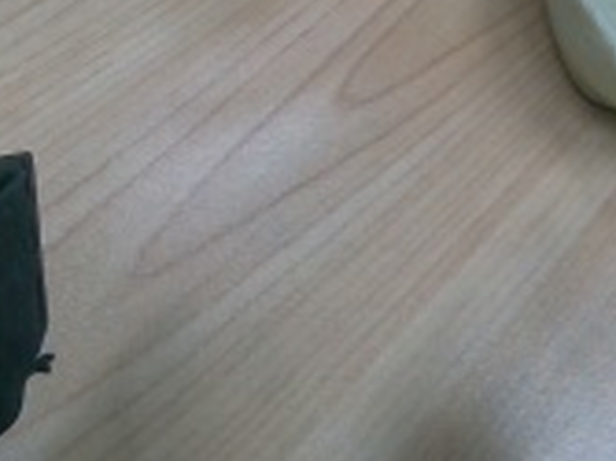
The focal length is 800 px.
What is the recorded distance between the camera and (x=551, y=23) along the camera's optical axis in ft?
0.544

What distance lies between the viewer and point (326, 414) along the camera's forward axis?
119mm

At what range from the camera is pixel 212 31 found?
14.9 cm

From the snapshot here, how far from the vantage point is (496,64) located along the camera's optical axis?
6.22 inches

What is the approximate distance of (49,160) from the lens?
130 millimetres

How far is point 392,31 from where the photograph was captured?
15.7 centimetres

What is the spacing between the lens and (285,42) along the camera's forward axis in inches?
5.94

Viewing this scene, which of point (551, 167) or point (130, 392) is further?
point (551, 167)

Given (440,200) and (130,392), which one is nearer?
(130,392)

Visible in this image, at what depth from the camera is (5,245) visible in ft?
0.269

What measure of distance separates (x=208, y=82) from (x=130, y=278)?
0.040 meters

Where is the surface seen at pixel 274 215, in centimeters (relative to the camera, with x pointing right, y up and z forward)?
(-0.6, 0.3, 13.3)

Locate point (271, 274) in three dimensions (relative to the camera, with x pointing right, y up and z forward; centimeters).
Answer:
(-0.6, -0.7, 12.8)

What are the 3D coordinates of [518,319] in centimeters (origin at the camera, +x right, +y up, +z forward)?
(3.4, -1.4, 13.2)

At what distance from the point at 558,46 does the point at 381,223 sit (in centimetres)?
6.0

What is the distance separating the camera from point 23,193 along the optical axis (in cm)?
8.6

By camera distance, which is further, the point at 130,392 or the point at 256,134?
the point at 256,134

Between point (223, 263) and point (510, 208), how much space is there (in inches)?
2.05

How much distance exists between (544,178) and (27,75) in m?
0.094

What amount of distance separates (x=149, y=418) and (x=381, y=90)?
7.3cm
